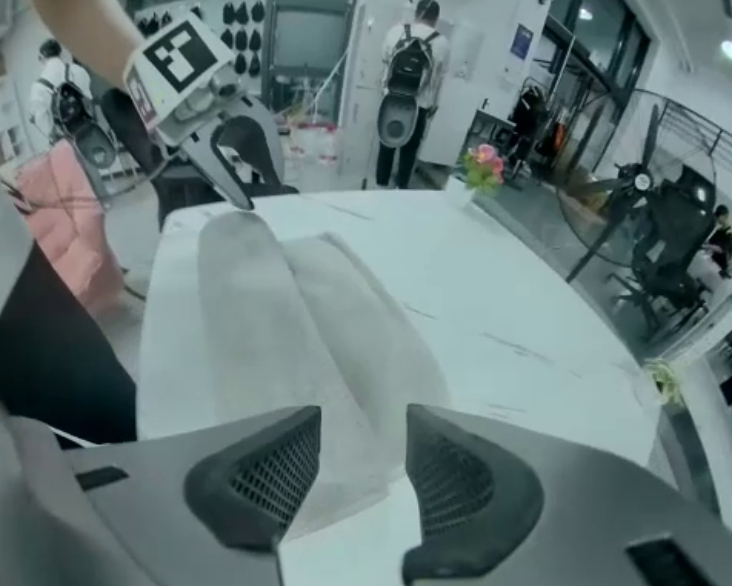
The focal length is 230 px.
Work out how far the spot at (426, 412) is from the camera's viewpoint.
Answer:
It's roughly 98 mm from the lens.
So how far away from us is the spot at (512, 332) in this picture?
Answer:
Depth: 290 mm.
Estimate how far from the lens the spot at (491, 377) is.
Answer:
238 mm, roughly.
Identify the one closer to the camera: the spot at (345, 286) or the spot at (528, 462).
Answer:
The spot at (528, 462), I think.
